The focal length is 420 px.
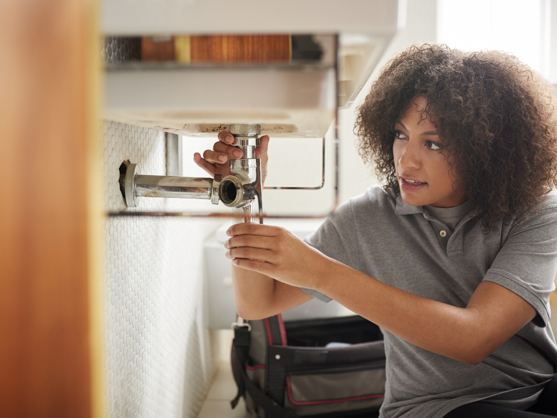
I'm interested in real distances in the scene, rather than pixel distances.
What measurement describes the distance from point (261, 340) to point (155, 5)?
1.03m

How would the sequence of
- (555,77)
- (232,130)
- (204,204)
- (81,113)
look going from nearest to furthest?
(81,113), (232,130), (204,204), (555,77)

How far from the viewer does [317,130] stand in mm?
618

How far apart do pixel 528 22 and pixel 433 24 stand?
0.45m

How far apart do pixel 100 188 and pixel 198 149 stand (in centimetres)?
55

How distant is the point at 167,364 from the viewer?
3.11ft

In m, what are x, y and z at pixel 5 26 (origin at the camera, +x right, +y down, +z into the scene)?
(-0.18, -0.12, 0.27)

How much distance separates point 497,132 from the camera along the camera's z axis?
0.70m

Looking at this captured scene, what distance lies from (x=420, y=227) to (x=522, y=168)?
19 centimetres

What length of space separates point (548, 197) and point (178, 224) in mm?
800

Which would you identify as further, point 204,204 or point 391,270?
point 204,204

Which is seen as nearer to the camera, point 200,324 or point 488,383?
point 488,383

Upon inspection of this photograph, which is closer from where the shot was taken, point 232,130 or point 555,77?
point 232,130

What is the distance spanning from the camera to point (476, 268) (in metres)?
0.73

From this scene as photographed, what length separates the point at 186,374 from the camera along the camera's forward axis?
1.14 metres

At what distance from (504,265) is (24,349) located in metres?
0.64

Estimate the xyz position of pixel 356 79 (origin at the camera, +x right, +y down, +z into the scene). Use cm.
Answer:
(9, -15, 48)

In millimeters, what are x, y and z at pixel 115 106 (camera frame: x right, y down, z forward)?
(-144, -90, 368)

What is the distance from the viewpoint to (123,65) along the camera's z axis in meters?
0.36

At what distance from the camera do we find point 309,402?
44.3 inches

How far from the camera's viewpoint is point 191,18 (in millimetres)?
296

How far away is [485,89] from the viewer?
0.69 metres

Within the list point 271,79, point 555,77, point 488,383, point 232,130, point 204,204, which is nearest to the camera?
point 271,79
